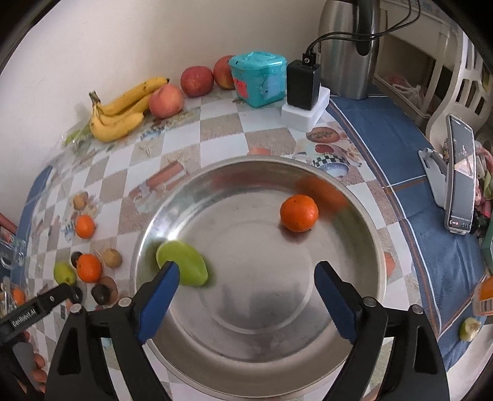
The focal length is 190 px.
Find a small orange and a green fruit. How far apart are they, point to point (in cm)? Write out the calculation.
Small orange: pixel (299, 213), depth ≈ 16.3 cm
Green fruit: pixel (185, 265), depth ≈ 15.3 cm
Offset across the image ≈ 10.9 cm
Depth offset = 16.3 − 15.3 = 1.0 cm
Distance = √(offset across the image² + depth offset²) = √(10.9² + 1.0²) = 10.9 cm
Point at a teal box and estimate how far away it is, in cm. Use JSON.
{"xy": [257, 79], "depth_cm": 23.9}
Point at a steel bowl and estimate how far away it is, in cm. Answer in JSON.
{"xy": [361, 211], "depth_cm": 15.0}
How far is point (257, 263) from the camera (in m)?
0.177
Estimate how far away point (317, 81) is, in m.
0.192
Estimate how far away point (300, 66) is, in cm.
17.8
